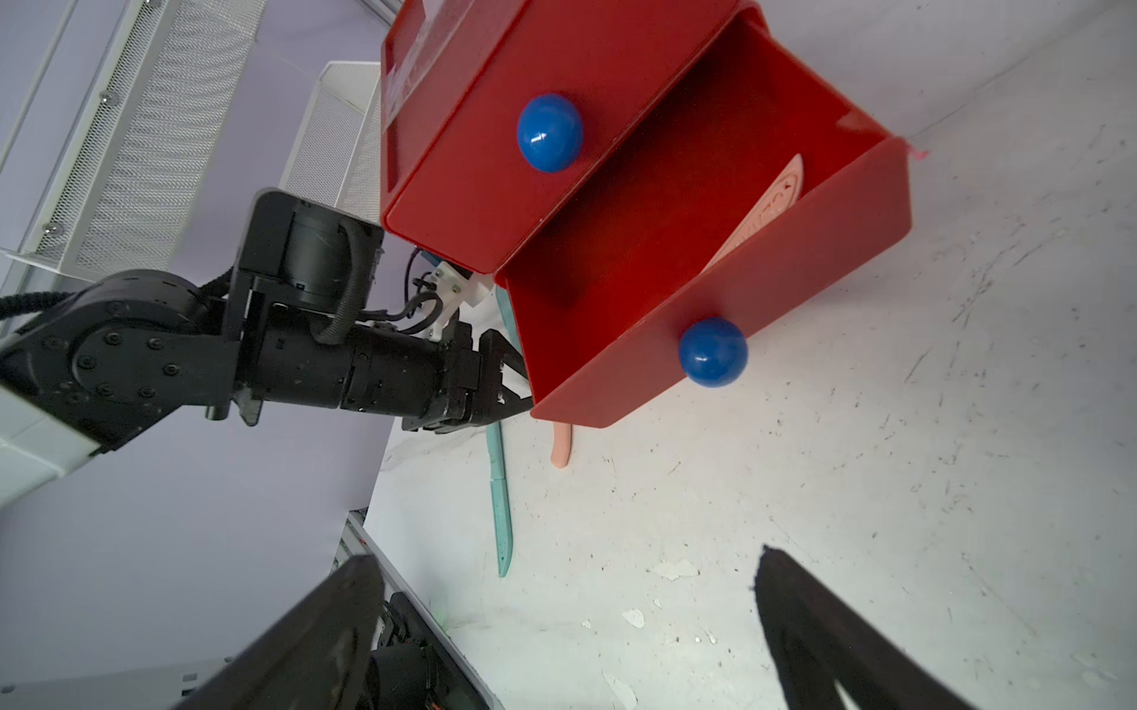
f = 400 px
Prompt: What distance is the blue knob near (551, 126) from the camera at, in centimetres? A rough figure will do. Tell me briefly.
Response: The camera is separated from the blue knob near (551, 126) by 18 centimetres.

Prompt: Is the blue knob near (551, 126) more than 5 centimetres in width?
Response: no

